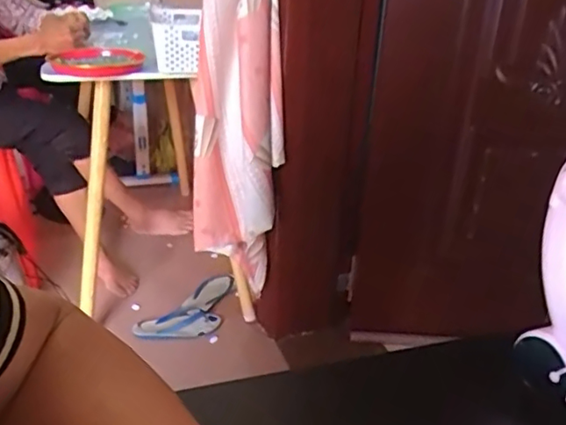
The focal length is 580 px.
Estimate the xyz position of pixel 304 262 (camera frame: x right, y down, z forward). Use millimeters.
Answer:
(65, 153, 1791)

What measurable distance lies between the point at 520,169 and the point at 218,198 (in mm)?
694

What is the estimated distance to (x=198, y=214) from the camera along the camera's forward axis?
1.42 m

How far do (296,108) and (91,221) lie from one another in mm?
595

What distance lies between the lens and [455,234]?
1.59 m

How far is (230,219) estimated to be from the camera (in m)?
1.41

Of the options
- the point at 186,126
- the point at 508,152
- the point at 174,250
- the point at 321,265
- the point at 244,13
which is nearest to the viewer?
the point at 244,13

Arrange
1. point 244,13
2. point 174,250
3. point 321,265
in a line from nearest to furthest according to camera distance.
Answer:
point 244,13 → point 321,265 → point 174,250

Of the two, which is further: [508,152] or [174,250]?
[174,250]

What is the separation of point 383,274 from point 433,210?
295 mm

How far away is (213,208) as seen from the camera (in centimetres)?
139.6

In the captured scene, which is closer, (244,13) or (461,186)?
(244,13)

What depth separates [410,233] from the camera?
175.0 cm

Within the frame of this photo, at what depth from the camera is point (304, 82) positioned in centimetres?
144.5

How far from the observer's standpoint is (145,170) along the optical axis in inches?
97.21

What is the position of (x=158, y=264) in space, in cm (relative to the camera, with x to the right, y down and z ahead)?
(-42.8, 17.9, 199.3)

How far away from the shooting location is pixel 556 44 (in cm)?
132.7

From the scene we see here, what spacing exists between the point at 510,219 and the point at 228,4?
0.83 m

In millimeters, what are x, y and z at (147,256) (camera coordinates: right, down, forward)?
(-474, 155, 2032)

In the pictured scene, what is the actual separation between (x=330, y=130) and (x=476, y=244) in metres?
0.49

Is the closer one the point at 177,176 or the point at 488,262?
the point at 488,262

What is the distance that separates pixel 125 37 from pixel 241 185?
71.0 centimetres

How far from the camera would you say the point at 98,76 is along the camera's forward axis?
1325 millimetres
